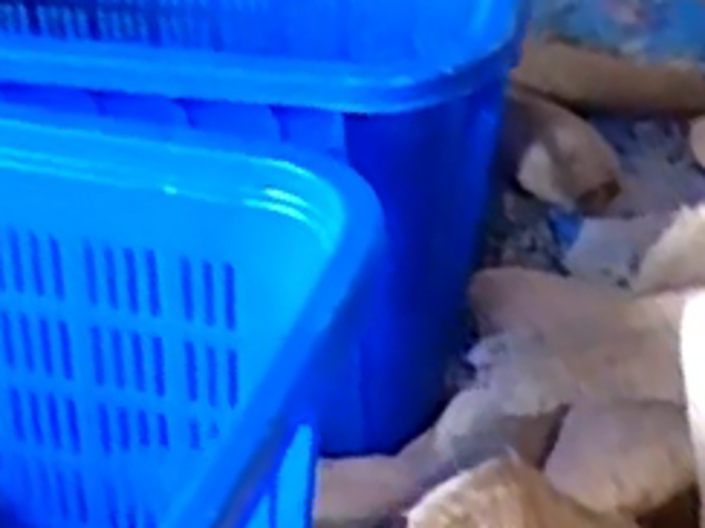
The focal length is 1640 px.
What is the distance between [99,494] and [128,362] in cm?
13.1

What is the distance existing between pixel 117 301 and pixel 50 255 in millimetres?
51

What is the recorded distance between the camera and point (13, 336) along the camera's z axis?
1.080m

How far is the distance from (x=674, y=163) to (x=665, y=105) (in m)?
0.082

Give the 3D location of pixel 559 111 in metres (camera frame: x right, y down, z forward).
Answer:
(0.206, -0.152, 1.654)

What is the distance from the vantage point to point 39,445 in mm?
1135

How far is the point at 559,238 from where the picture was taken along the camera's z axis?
1.591 m

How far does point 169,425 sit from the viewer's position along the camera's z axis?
109.3 centimetres

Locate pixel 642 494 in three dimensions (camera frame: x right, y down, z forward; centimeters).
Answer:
(17.9, 14.2, 100.6)

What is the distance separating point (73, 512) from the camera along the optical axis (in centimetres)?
115.8

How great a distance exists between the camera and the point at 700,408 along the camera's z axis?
92.1 centimetres

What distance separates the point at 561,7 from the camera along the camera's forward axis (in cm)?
193.5

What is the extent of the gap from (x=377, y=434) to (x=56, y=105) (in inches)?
13.31

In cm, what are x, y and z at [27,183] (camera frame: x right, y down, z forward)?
(-20.1, -5.0, 101.6)

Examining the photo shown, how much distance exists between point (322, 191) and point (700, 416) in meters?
0.249

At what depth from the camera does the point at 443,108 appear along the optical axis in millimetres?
1056

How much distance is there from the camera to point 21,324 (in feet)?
3.513
